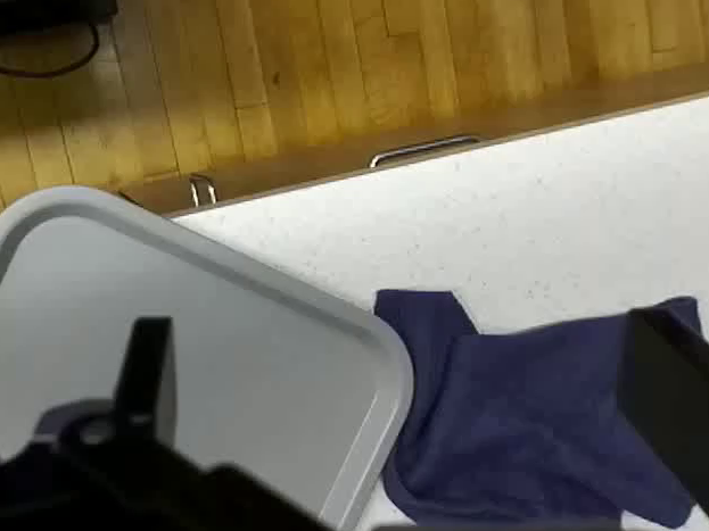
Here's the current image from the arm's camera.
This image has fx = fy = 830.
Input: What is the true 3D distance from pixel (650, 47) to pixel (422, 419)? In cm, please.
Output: 134.7 cm
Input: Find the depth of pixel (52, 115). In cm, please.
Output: 131.1 cm
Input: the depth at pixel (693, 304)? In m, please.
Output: 0.678 m
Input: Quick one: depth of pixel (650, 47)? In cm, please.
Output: 171.4 cm
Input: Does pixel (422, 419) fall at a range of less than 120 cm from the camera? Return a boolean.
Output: true
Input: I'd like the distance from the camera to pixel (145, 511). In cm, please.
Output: 9.3 cm
